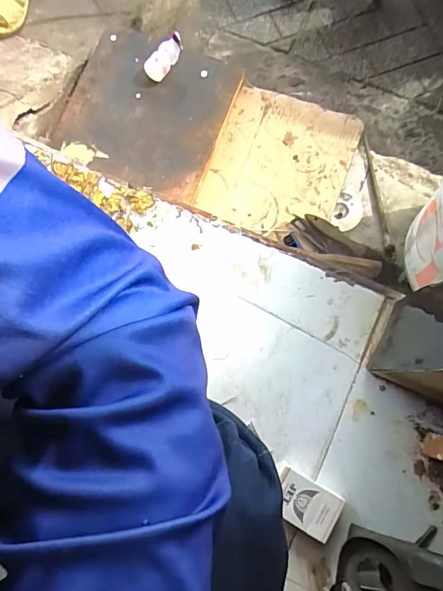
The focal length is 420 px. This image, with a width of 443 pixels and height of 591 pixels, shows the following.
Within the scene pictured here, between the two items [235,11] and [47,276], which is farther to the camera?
[235,11]

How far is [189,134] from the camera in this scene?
0.77m

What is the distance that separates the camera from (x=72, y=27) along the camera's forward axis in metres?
0.90

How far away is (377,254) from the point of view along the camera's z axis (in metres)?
0.73

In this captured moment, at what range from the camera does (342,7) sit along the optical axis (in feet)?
3.60

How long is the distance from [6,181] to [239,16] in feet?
4.06

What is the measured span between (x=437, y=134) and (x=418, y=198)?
0.39 meters

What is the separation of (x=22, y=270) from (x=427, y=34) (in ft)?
4.38

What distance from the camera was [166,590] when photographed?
12.7 cm

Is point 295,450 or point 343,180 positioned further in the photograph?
point 343,180

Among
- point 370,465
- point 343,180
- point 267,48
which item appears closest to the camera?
point 370,465

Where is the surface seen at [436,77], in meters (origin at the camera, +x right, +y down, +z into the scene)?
(0.553, -0.560, 1.081)

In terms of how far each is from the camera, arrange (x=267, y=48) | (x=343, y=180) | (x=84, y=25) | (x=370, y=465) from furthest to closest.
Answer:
(x=267, y=48)
(x=84, y=25)
(x=343, y=180)
(x=370, y=465)

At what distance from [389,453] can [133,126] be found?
702 millimetres

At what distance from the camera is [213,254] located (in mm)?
621

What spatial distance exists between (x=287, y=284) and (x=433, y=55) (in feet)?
2.96

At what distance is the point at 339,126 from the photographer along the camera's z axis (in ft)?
2.63

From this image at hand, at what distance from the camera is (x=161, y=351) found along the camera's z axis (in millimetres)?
155

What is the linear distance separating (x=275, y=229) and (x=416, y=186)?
0.29 m

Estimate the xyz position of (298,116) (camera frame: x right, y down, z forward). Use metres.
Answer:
(0.147, -0.338, 0.796)

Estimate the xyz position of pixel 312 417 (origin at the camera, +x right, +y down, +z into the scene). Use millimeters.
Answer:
(125, 168, 578)

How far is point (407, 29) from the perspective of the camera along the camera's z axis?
1107mm

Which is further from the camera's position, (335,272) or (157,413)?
(335,272)
